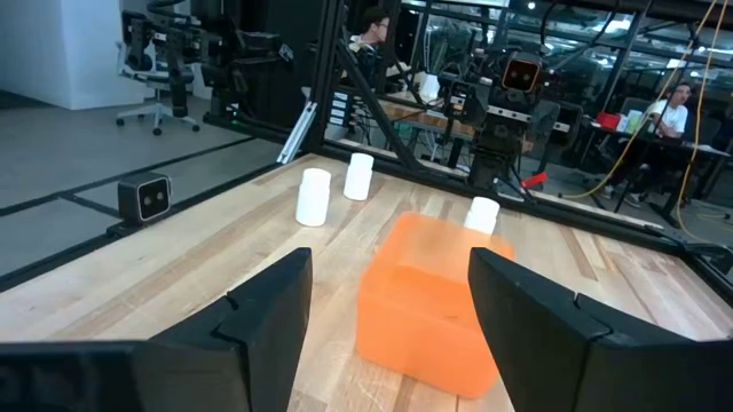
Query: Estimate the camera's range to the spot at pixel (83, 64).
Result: Roughly 127.3 in.
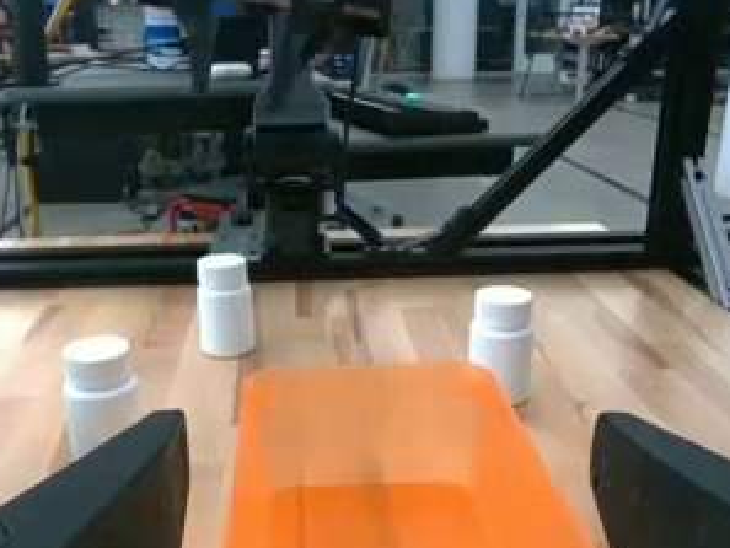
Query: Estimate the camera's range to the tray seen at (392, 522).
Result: Roughly 15.7 in.
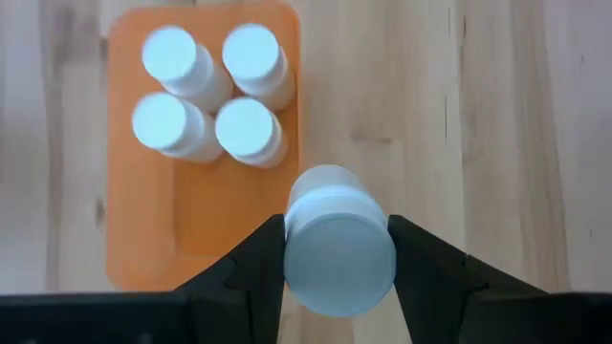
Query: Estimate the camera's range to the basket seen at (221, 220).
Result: Roughly 11.1 in.
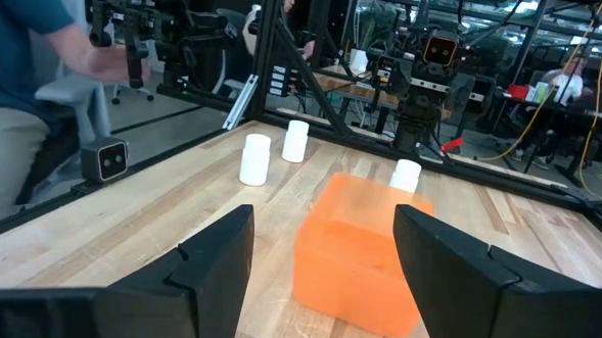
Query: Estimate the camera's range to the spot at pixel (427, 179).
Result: Roughly 26.6 in.
